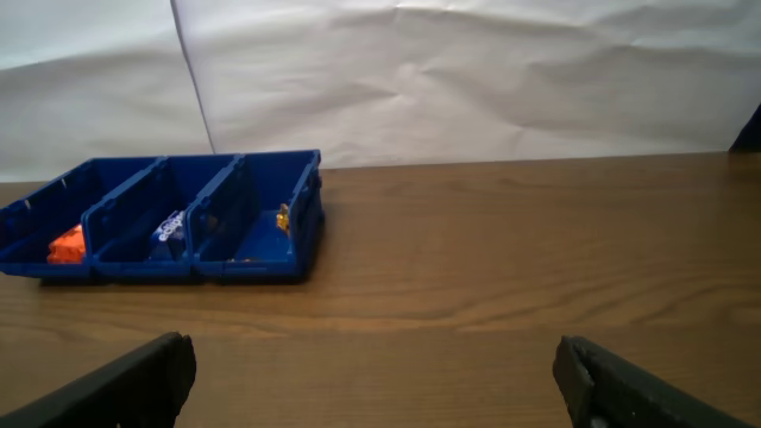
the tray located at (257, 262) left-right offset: 0.11 m to the left
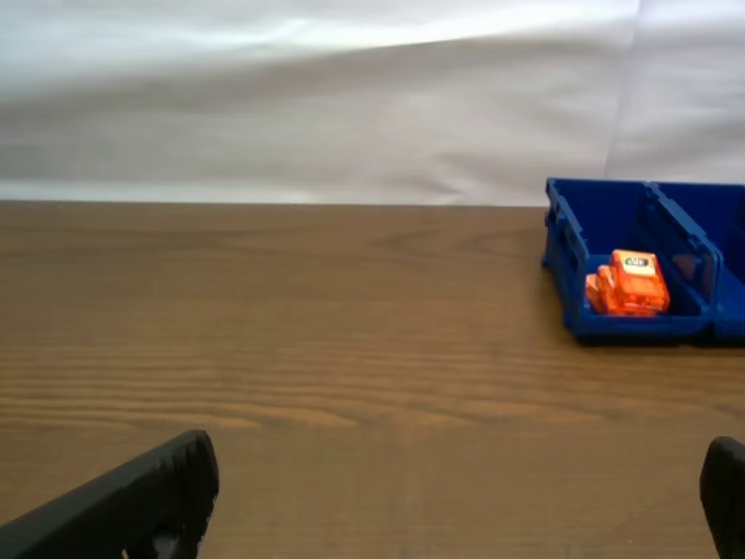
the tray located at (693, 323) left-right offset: 0.16 m to the right
